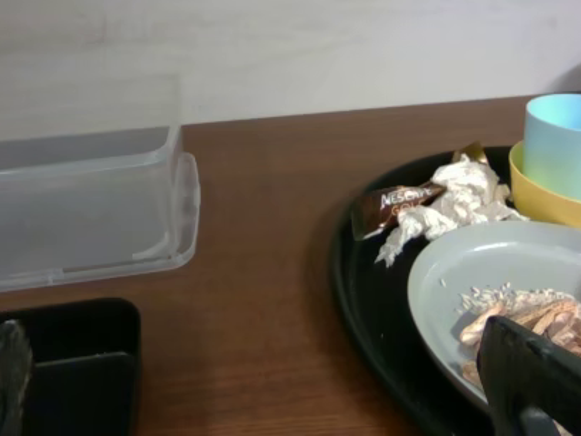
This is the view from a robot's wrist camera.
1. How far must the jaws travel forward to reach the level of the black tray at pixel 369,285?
19.9cm
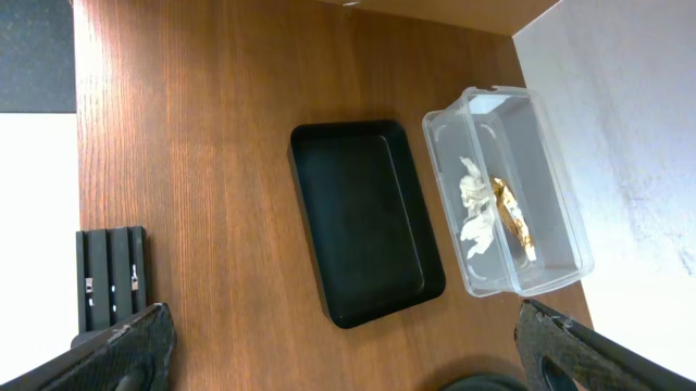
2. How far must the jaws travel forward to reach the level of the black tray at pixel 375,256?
34.9cm
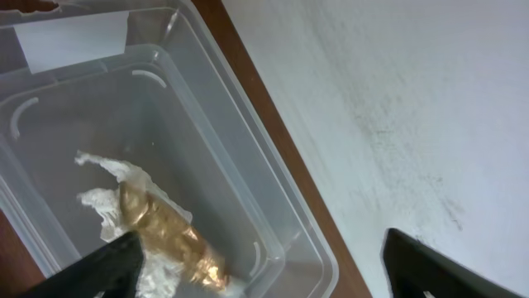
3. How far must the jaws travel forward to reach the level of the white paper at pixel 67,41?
16.7cm
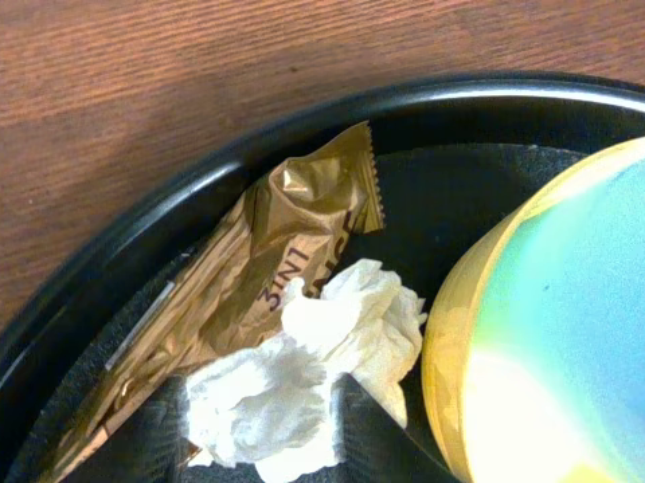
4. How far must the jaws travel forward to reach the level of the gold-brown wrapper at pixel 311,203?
3.9cm
